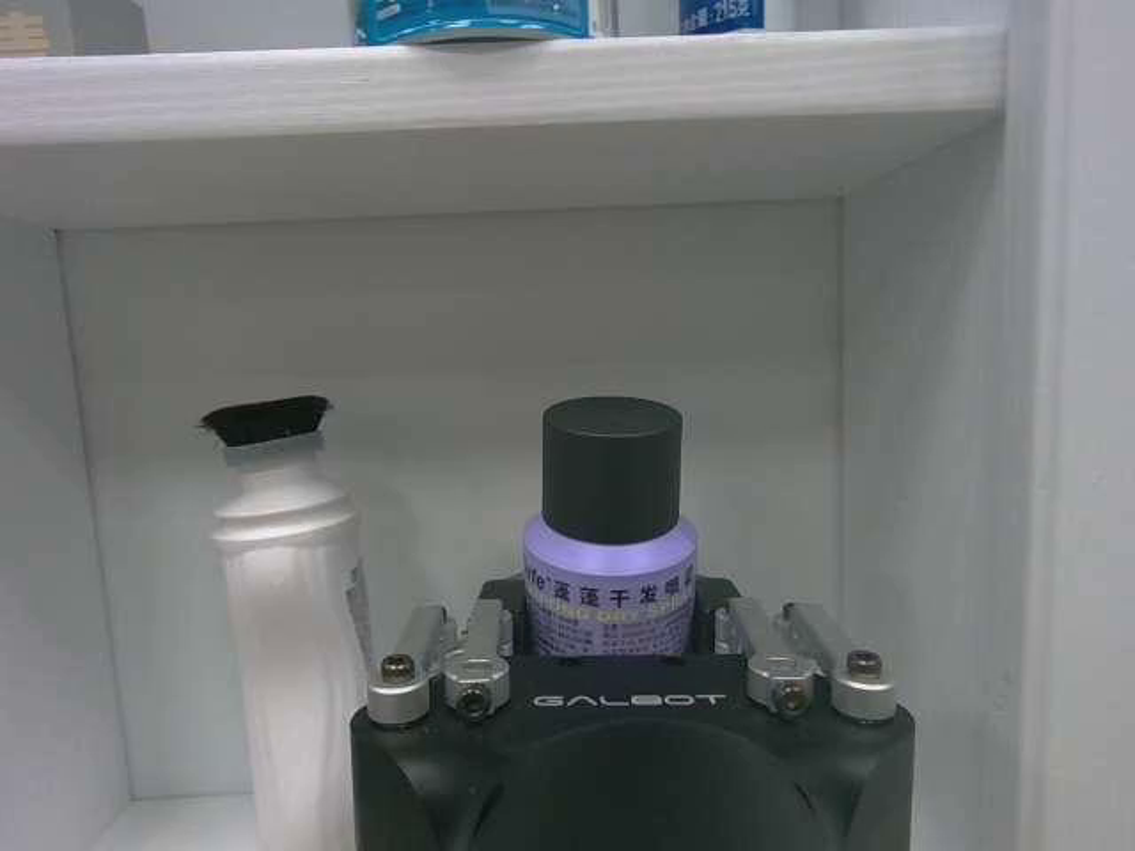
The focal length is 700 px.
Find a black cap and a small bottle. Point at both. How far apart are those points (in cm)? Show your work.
Black cap: at (254, 424), depth ~ 18.8 cm
Small bottle: at (286, 536), depth ~ 18.6 cm
Gap across the image ~ 3.1 cm
Depth gap = 18.8 - 18.6 = 0.2 cm
Total distance = sqrt(gap across the image**2 + depth gap**2) = sqrt(3.1**2 + 0.2**2) = 3.1 cm
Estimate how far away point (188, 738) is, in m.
0.260
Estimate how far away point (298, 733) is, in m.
0.190
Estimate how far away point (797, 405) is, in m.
0.253
